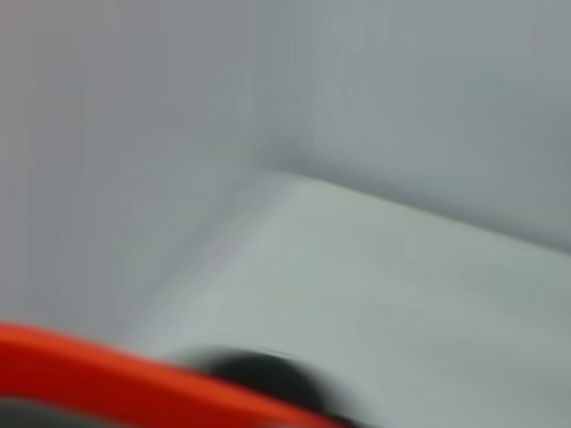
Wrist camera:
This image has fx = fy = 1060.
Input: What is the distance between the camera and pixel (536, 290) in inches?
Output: 29.9
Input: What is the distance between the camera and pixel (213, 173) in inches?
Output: 28.1
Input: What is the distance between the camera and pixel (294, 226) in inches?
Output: 31.1
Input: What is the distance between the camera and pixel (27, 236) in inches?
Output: 19.8
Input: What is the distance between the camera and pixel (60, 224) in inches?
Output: 21.0
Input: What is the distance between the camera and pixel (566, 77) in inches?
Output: 29.3
